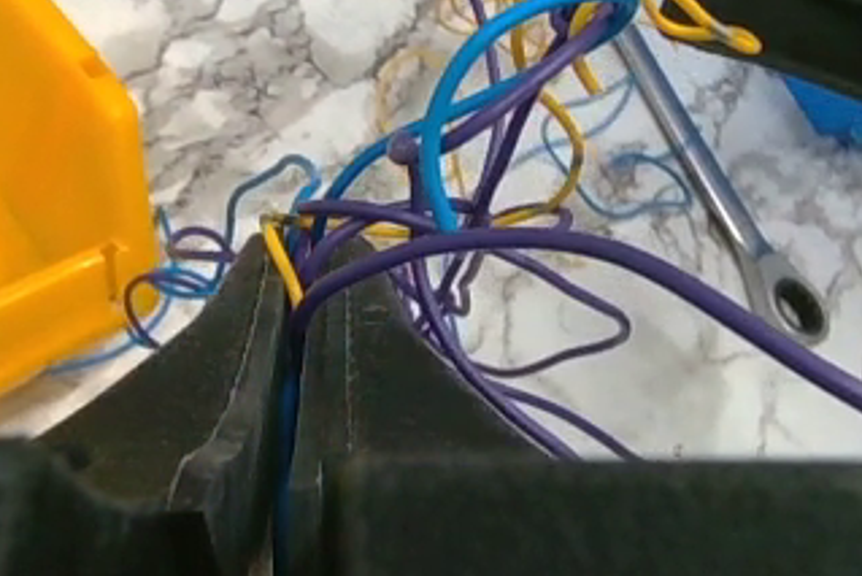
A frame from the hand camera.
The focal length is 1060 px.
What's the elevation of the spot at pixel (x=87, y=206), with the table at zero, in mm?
around 45mm
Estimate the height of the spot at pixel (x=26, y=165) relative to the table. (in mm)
around 29mm
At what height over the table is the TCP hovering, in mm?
around 190mm
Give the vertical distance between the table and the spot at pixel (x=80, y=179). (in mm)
around 50mm
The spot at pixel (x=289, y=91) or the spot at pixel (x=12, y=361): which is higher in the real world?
the spot at pixel (x=12, y=361)
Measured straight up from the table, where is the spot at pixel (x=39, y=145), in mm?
around 43mm
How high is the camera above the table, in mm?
around 311mm
